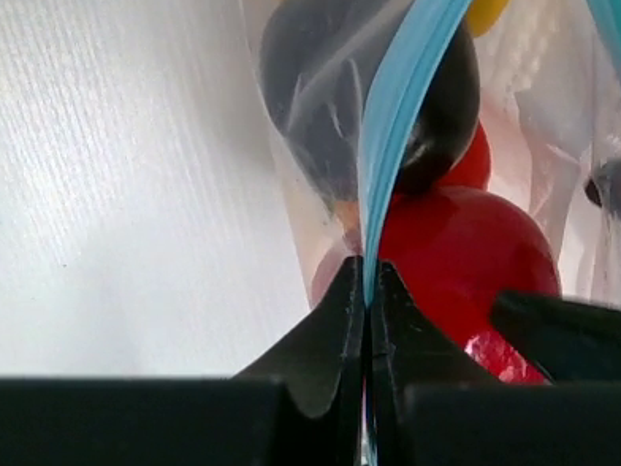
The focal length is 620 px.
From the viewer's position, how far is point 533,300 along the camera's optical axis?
13.5 centimetres

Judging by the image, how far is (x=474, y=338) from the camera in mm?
149

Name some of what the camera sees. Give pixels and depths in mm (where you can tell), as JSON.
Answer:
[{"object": "desk", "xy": [62, 124], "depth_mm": 259}, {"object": "smooth light blue plastic zipper", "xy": [425, 46]}, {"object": "food", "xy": [468, 252], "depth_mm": 158}]

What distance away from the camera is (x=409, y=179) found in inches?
6.78

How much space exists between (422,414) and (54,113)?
0.252 metres

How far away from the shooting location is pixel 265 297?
319 millimetres

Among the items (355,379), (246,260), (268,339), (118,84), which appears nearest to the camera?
(355,379)

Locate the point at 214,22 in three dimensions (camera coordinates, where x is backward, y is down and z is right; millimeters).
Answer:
(-250, -85, -38)

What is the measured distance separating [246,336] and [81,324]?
0.078m

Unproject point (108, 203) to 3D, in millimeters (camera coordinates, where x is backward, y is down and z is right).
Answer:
(-279, -13, -87)

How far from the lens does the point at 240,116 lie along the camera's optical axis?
0.271 m

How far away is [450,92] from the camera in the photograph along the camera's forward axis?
0.538ft

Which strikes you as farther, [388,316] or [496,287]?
[496,287]

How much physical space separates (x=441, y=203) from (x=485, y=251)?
0.068 feet

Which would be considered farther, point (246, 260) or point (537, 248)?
point (246, 260)

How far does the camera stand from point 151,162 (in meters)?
0.273

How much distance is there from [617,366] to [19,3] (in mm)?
233

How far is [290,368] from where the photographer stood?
84 millimetres
